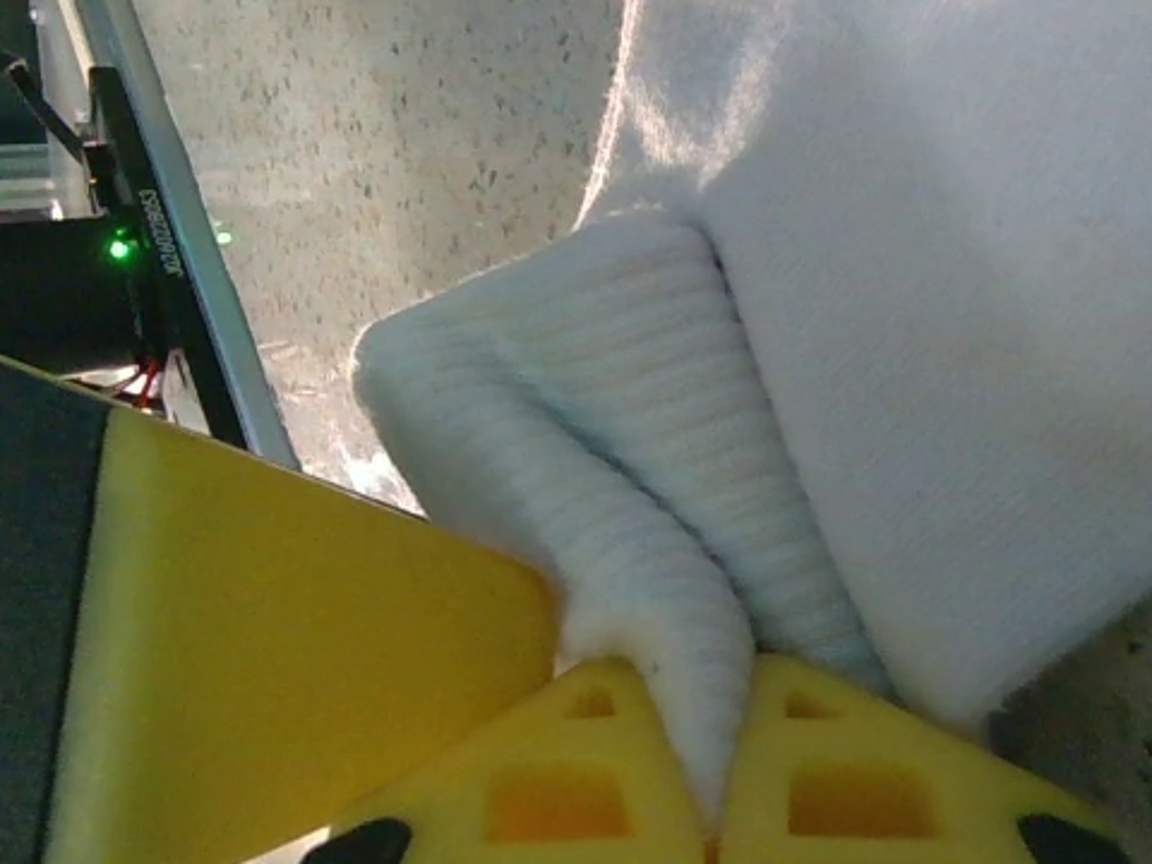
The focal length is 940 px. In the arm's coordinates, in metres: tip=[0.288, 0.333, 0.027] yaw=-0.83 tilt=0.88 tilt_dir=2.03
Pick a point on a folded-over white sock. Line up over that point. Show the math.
Folded-over white sock: pixel (1047, 97)
Going straight down, the gripper lands at: (853, 641)
Error right in the image ≈ 0.021 m
Error up in the image ≈ 0.058 m
Image right, in the arm's axes = (cos(yaw), sin(yaw)) = (cos(-0.83), sin(-0.83)) = (0.675, -0.738)
Image up, in the arm's axes = (-sin(yaw), cos(yaw)) = (0.738, 0.675)
Move = error right × image right + error up × image up = 0.021 × (0.675, -0.738) + 0.058 × (0.738, 0.675) = (0.057, 0.024) m
New position = tip + move = (0.288, 0.333) + (0.057, 0.024) = (0.345, 0.357) m
Distance to move = √(0.057² + 0.024²) = 0.062 m
Already lined up (within 0.02 m)? 0.062 ≥ 0.02, so no
